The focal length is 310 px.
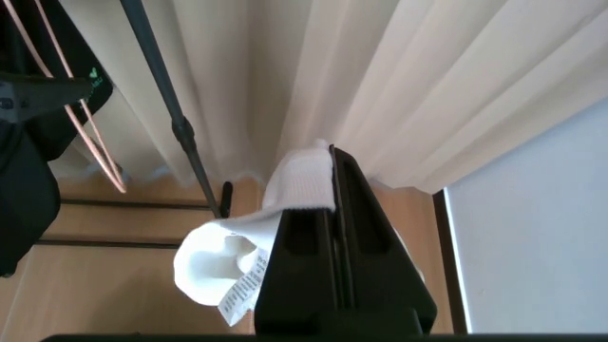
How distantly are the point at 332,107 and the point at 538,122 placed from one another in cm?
59.2

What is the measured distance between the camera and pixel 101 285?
112.5cm

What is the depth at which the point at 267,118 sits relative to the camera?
919 millimetres

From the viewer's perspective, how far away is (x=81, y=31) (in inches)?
22.28

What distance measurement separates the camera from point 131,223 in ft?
4.047

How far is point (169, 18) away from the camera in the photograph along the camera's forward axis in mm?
562

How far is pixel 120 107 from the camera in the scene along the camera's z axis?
34.01 inches

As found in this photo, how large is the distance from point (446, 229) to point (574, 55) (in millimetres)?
890

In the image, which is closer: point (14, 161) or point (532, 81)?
point (14, 161)

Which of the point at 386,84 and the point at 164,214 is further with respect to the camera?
the point at 164,214

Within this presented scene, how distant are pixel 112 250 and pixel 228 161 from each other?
1.864 ft

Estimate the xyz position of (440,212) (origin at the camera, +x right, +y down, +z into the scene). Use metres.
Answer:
(0.626, 0.171, 1.416)

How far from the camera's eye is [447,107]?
0.824 m

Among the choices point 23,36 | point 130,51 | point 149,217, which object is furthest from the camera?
point 149,217

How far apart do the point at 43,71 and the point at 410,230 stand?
136.0 cm

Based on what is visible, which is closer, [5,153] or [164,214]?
[5,153]

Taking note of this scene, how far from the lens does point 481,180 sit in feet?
3.860

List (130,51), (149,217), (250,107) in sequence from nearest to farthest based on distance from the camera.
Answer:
(130,51), (250,107), (149,217)

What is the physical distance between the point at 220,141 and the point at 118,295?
0.701 metres

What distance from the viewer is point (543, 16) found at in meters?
0.539

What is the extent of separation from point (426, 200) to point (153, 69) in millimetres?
1349

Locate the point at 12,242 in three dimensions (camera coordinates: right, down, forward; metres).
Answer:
(-0.571, 0.131, 0.590)

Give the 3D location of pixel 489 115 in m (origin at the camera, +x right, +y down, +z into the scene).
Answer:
(0.518, -0.168, 0.855)
